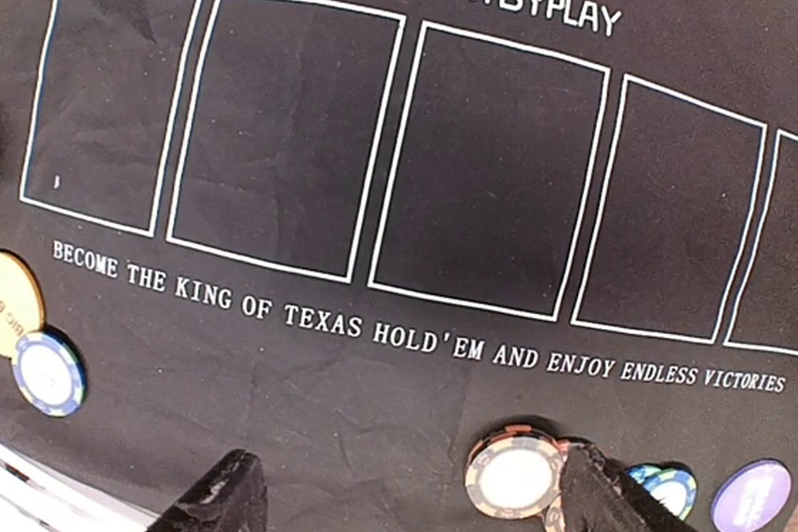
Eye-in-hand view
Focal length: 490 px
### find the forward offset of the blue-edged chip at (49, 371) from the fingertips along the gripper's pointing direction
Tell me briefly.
Still 6.0 cm.

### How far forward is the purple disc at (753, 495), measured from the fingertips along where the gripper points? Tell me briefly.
About 4.2 cm along the axis.

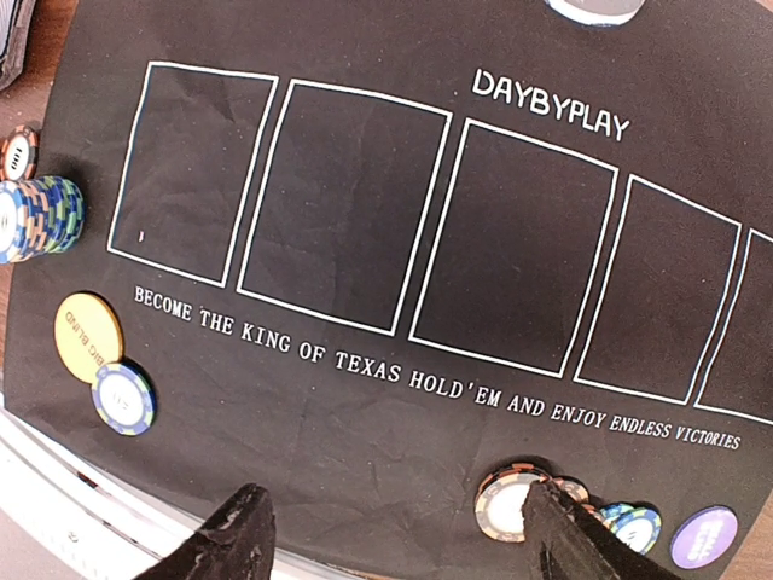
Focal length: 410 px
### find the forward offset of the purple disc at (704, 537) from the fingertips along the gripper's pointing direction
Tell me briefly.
Still 3.0 cm.

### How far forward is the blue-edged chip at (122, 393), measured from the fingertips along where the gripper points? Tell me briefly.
About 7.4 cm along the axis.

